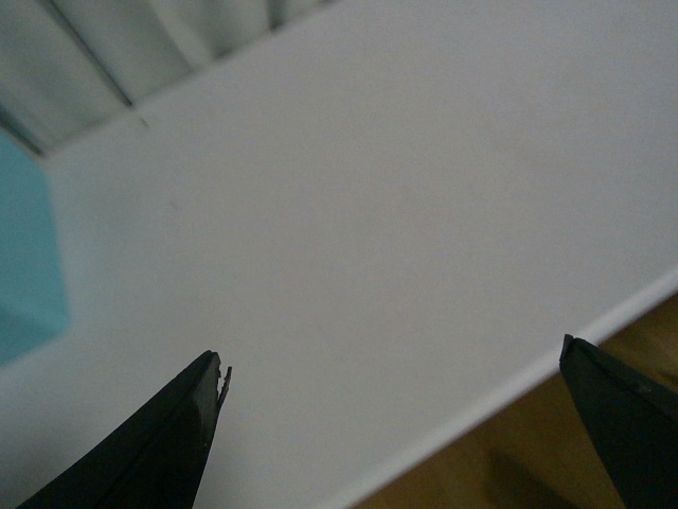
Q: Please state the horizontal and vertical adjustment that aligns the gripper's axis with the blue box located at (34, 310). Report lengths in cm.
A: left: 25.1 cm, down: 13.1 cm
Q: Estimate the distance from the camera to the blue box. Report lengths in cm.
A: approximately 33.2 cm
